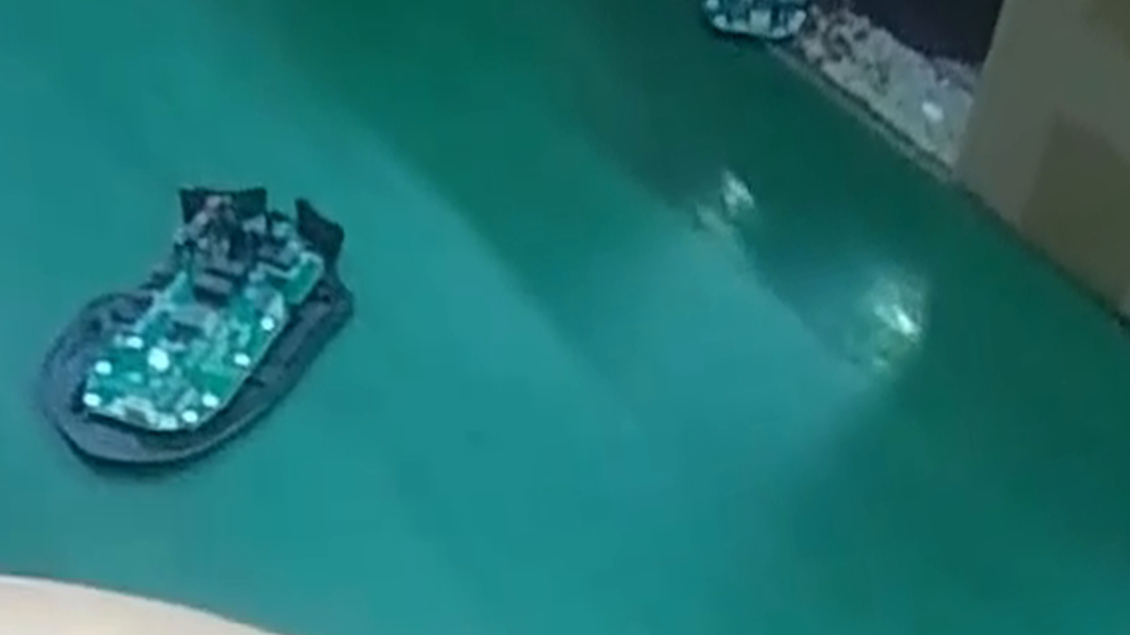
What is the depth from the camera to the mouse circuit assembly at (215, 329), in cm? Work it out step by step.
Edges: (310, 205), (88, 464)
Actual span across the view ≈ 11.2 cm
Span in the image = √((310 - 88)² + (464 - 205)²) = 341 px
Focal length ≈ 1460 px
Distance from the camera = focal length · actual span / span in the image = 1460 · 11.2 / 341 = 48.0 cm
